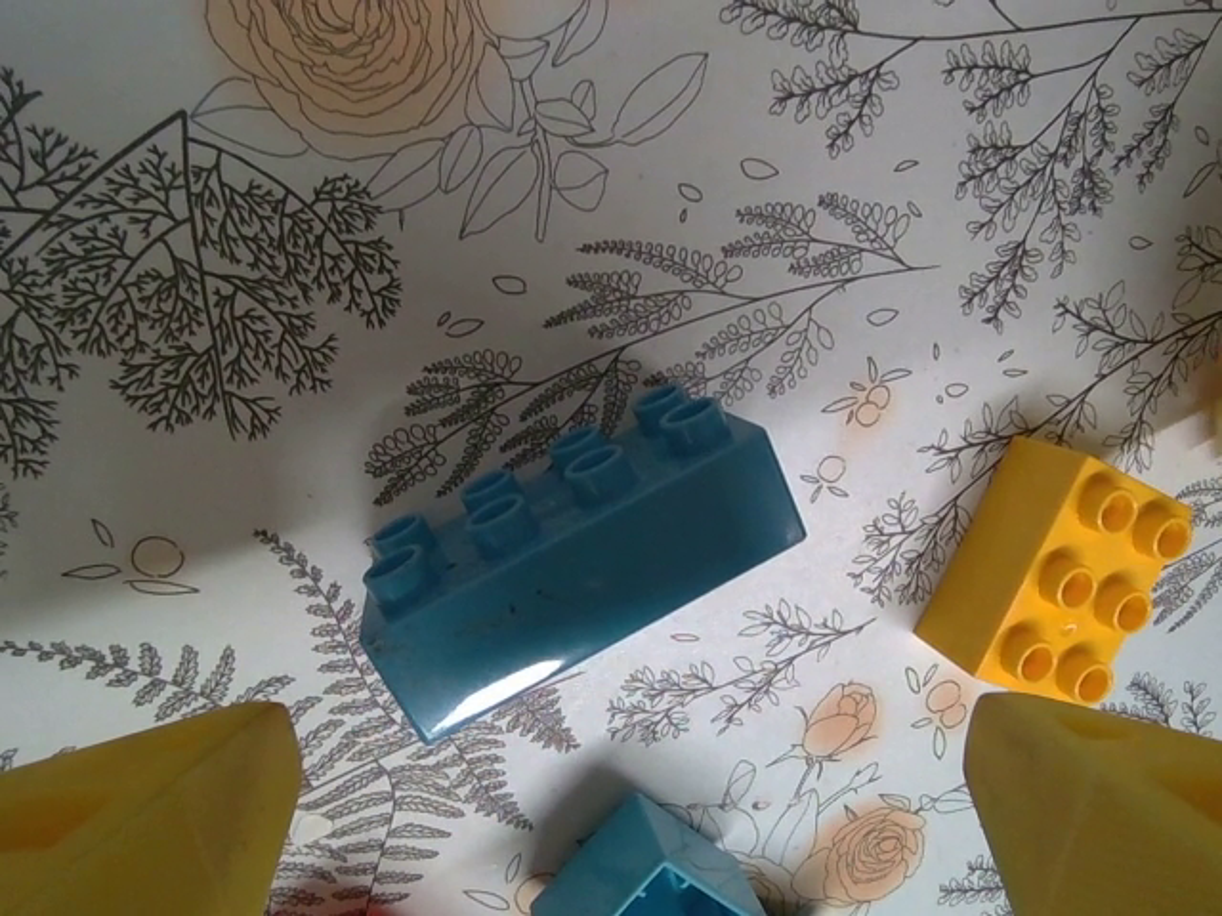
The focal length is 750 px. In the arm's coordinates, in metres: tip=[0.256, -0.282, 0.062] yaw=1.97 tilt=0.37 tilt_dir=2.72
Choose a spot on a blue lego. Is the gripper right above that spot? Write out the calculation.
Blue lego: pixel (562, 562)
Spot straight below the gripper: (602, 675)
Error right in the picture ≈ -0.005 m
Error up in the picture ≈ 0.018 m
Picture right, in the arm's axes = (cos(yaw), sin(yaw)) = (cos(1.97), sin(1.97)) = (-0.389, 0.921)
Picture up, in the arm's axes = (-sin(yaw), cos(yaw)) = (-0.921, -0.389)
Move = error right * picture right + error up * picture up = -0.005 * (-0.389, 0.921) + 0.018 * (-0.921, -0.389) = (-0.015, -0.012) m
Target = tip + move = (0.256, -0.282) + (-0.015, -0.012) = (0.241, -0.294) m
Length of the move = sqrt((-0.015)^2 + (-0.012)^2) = 0.019 m
Lined up (within 0.02 m)? 0.019 < 0.02, so yes
